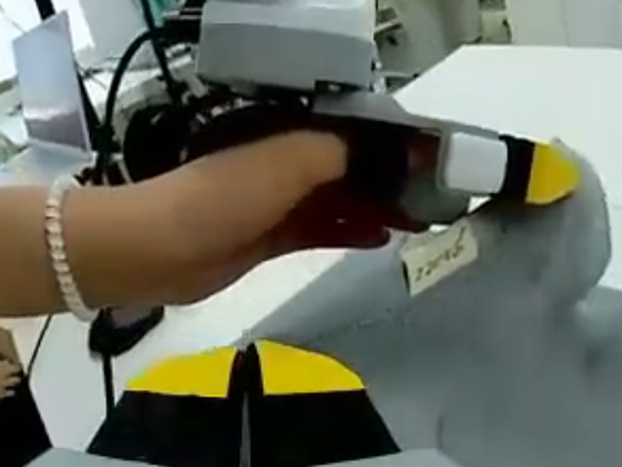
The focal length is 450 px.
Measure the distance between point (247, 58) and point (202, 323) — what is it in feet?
1.234

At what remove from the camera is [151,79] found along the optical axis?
6.417 ft

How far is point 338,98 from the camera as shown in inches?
6.20

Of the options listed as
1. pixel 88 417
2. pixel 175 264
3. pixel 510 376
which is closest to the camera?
pixel 175 264

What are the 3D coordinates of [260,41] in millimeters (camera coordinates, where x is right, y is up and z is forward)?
(-17, 66, 145)

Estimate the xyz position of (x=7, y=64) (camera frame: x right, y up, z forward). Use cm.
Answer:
(-300.2, 159.5, 349.4)

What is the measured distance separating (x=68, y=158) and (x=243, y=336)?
1.662 ft

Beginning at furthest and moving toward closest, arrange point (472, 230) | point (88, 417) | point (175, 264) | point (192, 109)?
point (88, 417)
point (472, 230)
point (192, 109)
point (175, 264)

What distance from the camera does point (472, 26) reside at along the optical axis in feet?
11.648

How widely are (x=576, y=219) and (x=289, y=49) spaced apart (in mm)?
161

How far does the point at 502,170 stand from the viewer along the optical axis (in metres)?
0.164

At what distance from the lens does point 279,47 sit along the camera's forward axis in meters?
0.147

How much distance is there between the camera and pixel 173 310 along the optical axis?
50.4 centimetres

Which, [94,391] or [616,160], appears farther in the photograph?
[616,160]

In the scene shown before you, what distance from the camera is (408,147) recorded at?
15.8cm

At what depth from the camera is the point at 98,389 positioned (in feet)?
1.348

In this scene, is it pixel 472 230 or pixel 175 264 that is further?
pixel 472 230

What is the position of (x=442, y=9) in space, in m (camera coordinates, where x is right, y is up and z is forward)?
(1.136, 1.740, 3.223)

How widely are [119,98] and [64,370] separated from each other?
69.76 inches

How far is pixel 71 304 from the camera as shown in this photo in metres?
0.143

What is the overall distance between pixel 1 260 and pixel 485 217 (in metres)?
0.199

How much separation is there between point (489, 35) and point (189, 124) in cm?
419.7

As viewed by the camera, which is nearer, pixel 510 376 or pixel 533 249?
pixel 533 249
